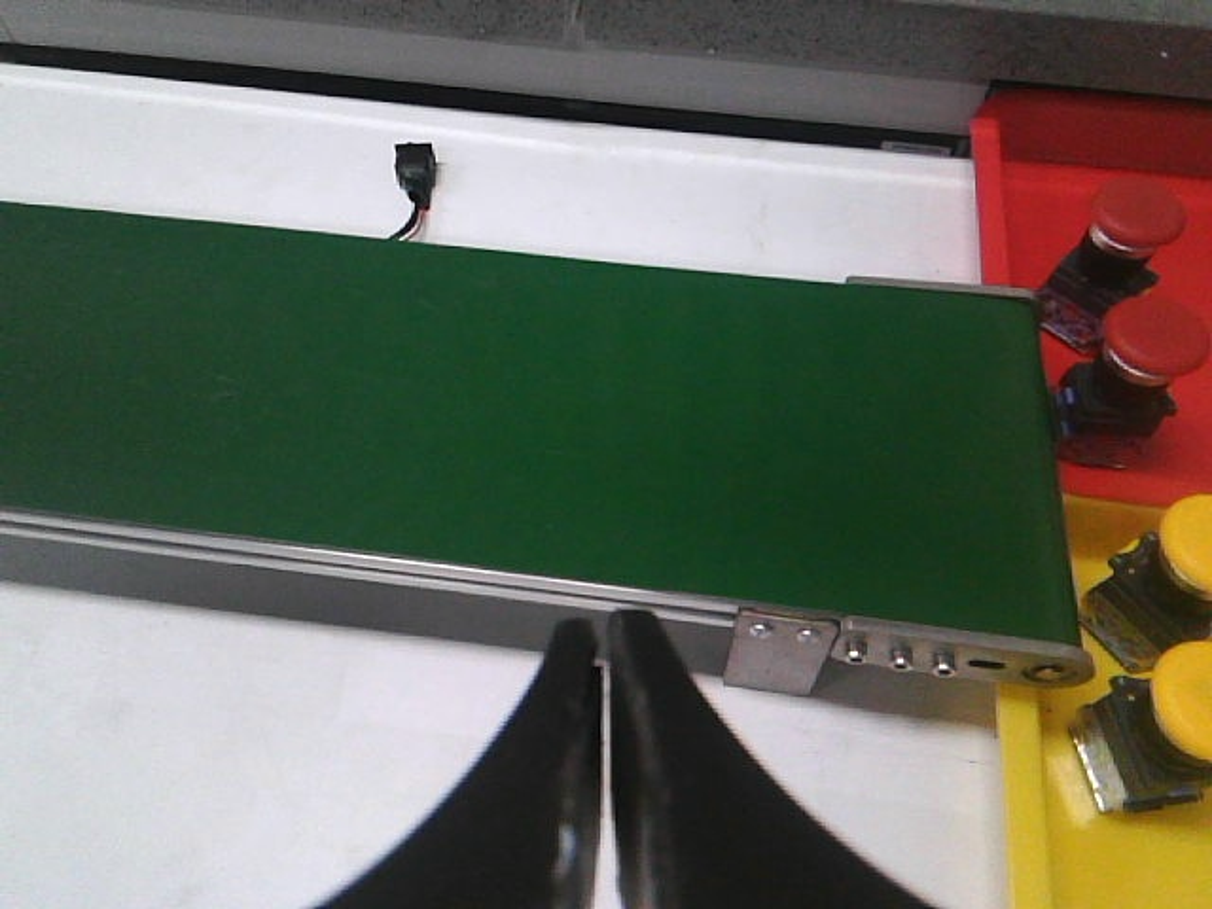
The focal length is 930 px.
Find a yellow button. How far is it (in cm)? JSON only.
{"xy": [1184, 667], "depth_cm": 28.5}
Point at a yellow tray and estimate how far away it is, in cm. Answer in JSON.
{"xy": [1074, 856], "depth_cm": 32.6}
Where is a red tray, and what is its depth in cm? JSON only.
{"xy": [1046, 146], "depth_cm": 50.8}
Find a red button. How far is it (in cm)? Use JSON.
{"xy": [1139, 213], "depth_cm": 39.2}
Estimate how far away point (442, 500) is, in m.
0.333
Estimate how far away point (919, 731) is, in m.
0.353
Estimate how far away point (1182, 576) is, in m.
0.311
